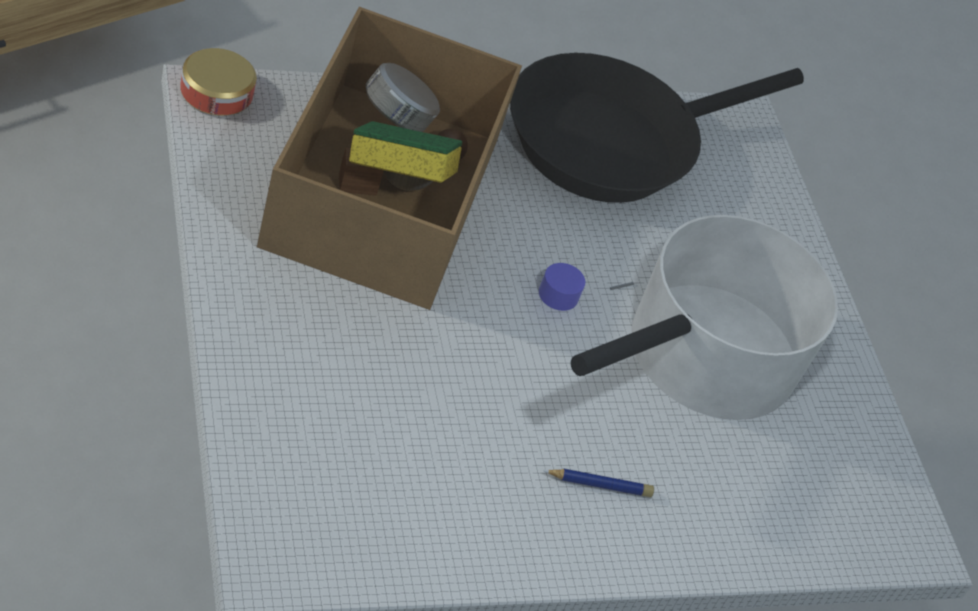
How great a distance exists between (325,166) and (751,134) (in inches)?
22.44

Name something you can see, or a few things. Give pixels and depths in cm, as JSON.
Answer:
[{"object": "can", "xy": [218, 82], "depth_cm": 199.4}, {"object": "sponge", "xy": [405, 151], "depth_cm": 187.5}]

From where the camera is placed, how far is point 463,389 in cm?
182.7

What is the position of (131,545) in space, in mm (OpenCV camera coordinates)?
(-483, 325, 2362)

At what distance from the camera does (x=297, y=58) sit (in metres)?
3.096

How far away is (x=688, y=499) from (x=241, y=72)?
71.2cm

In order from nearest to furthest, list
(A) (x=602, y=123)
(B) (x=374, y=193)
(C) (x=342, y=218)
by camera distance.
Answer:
(C) (x=342, y=218) < (B) (x=374, y=193) < (A) (x=602, y=123)

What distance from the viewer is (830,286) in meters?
1.898

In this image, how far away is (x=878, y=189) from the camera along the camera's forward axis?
3.242m

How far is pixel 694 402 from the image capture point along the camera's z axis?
187.5cm

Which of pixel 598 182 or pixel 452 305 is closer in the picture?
pixel 452 305

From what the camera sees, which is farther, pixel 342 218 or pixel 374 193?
pixel 374 193

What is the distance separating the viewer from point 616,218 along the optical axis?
205.5 centimetres

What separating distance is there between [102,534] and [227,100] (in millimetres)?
697

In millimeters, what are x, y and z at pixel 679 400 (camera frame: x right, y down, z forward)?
(206, 103, 1883)

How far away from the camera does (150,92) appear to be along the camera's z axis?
2949 mm

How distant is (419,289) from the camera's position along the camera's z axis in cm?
187.1

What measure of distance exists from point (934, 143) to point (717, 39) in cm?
46.4
